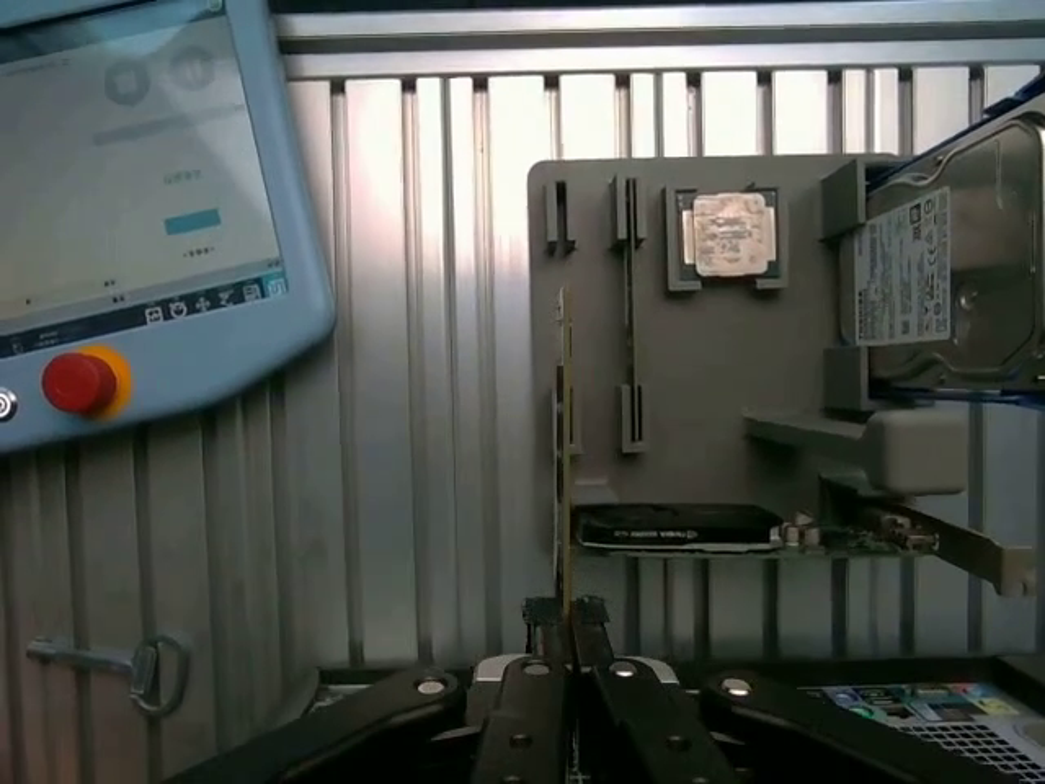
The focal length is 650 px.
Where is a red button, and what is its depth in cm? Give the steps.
Position in the image: (77, 379)
Edges: (80, 353), (80, 414)
Apparent span = 414 − 353 = 61 px
Actual span ≈ 2.9 cm
Depth = focal length × actual span ÷ apparent span = 650 × 2.9 ÷ 61 = 30.9 cm
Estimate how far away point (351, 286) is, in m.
0.360
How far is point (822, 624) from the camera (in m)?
0.368
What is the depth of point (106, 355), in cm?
32.0
